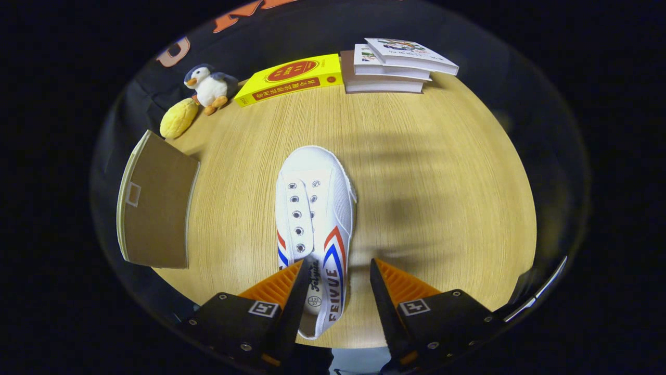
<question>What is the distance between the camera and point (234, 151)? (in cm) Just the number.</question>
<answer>27.1</answer>
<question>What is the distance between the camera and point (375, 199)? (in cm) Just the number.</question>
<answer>19.4</answer>
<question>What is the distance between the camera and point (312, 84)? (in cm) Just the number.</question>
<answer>29.3</answer>
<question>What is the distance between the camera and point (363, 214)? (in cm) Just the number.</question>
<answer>19.0</answer>
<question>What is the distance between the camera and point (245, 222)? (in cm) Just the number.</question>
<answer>21.1</answer>
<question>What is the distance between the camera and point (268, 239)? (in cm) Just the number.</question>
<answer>19.7</answer>
